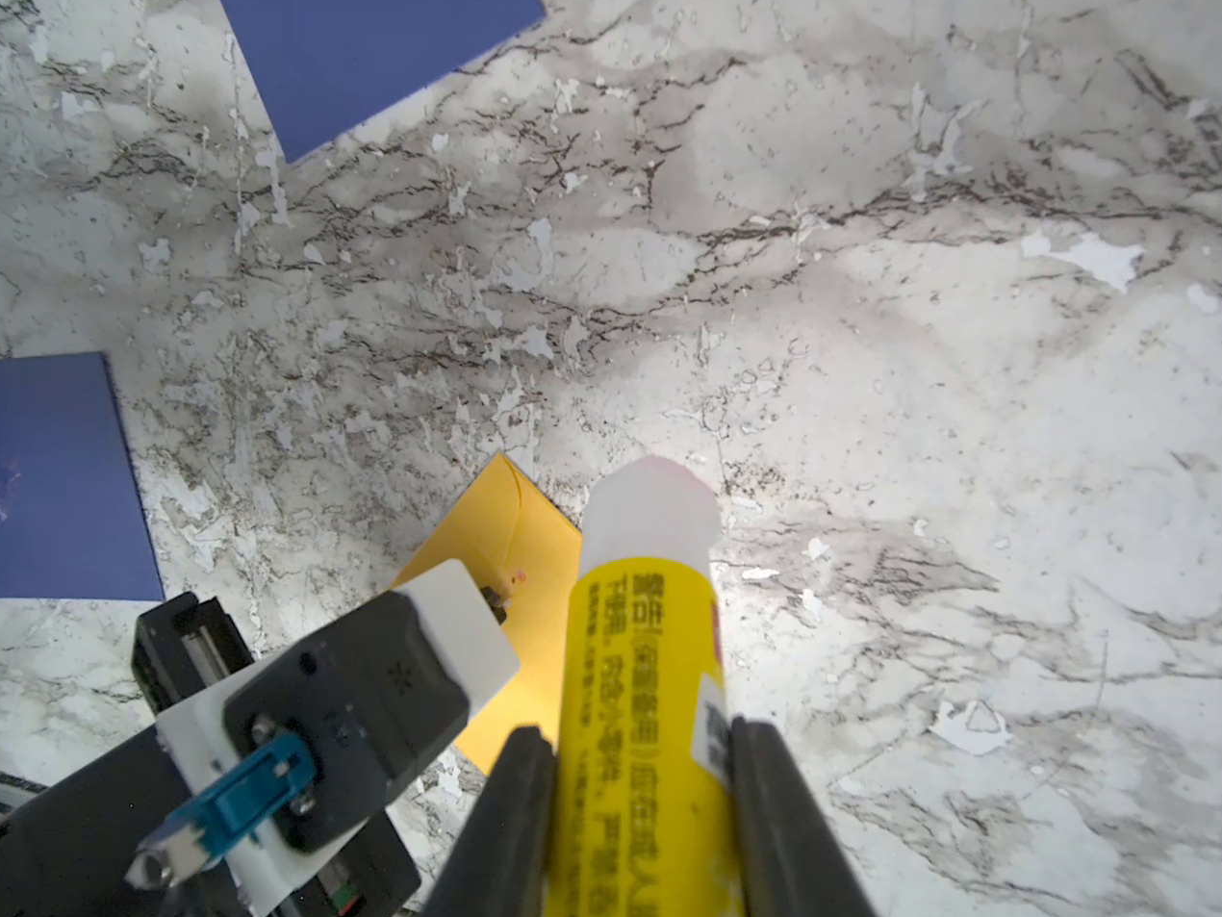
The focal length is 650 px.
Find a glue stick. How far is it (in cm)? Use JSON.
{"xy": [643, 903], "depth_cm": 6.1}
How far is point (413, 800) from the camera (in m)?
0.291
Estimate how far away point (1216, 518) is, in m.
0.202
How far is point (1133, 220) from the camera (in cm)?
19.0
